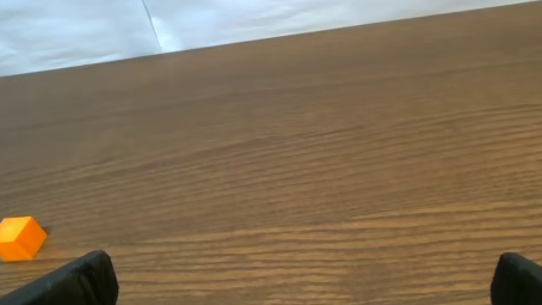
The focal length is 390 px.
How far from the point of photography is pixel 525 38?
19.12 inches

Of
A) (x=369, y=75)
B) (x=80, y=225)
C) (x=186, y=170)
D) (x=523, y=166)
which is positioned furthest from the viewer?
(x=369, y=75)

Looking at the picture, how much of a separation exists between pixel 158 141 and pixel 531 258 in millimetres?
374

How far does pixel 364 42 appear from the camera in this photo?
554 mm

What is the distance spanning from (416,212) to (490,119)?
0.493 feet

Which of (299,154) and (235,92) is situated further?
(235,92)

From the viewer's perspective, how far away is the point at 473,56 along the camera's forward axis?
47.3 centimetres

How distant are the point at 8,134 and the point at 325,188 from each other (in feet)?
1.407

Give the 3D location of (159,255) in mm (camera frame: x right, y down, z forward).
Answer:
(-89, 83, 323)

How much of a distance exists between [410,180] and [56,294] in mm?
301

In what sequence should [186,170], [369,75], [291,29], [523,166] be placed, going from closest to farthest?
[523,166]
[186,170]
[369,75]
[291,29]

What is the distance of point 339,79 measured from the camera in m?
0.487

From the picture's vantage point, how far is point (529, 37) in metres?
0.484

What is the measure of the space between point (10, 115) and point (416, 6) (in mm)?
609

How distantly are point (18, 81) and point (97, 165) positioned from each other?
0.336 meters

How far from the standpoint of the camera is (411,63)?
0.486m

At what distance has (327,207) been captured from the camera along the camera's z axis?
0.329 meters

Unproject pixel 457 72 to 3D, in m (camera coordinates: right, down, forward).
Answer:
(0.225, -0.096, 0.452)

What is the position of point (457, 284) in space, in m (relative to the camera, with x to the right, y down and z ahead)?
(0.126, 0.088, 0.253)

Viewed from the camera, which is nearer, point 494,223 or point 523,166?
point 494,223

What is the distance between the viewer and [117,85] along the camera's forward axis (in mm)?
584

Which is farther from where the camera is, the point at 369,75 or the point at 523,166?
the point at 369,75

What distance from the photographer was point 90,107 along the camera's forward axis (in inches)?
21.61
